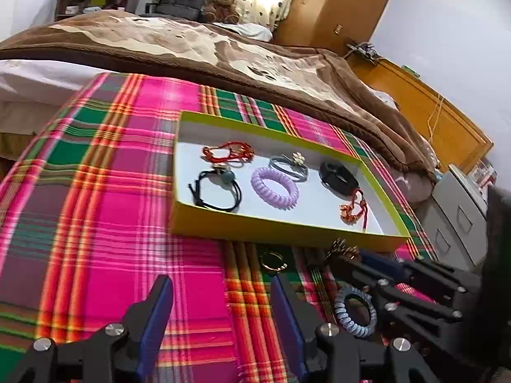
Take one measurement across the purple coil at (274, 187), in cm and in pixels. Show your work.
True span ~ 5.4 cm
Edges: (251, 178), (298, 197)
Span in pixels = sqrt((298 - 251)**2 + (197 - 178)**2) = 51 px
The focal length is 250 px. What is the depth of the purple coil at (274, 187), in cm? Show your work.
Depth = focal length * true span / span in pixels = 250 * 5.4 / 51 = 26.5 cm
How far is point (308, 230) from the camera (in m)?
0.199
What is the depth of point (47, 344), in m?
0.063
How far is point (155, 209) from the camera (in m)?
0.202
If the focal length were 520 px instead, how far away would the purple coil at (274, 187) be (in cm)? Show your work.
Depth = focal length * true span / span in pixels = 520 * 5.4 / 51 = 55.1 cm
